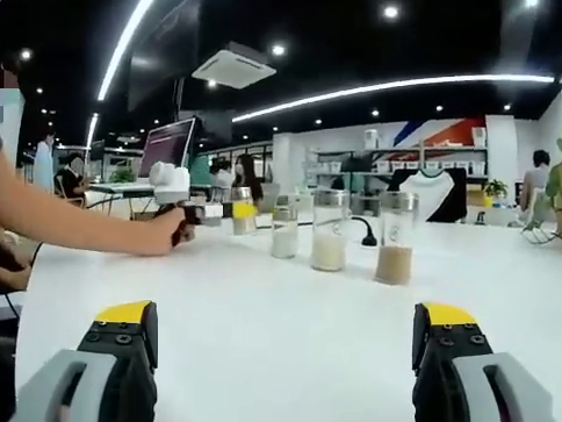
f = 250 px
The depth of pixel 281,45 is 2.556 m.
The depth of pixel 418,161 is 4.395 m.
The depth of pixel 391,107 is 4.919 m.
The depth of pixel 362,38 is 2.595 m.
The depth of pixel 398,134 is 4.918 m.
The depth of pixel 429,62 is 2.823 m.
